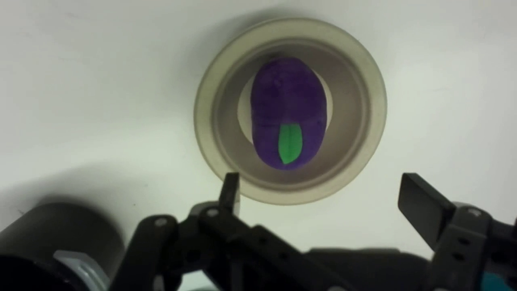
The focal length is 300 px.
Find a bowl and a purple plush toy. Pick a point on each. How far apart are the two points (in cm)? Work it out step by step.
Bowl: at (304, 39), depth ~ 22.1 cm
Purple plush toy: at (288, 93), depth ~ 20.2 cm
Difference across the image ~ 4.6 cm
Depth difference = 22.1 - 20.2 = 1.9 cm
Distance = sqrt(difference across the image**2 + depth difference**2) = sqrt(4.6**2 + 1.9**2) = 5.0 cm
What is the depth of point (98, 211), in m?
0.301
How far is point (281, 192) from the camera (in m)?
0.261
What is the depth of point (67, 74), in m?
0.251
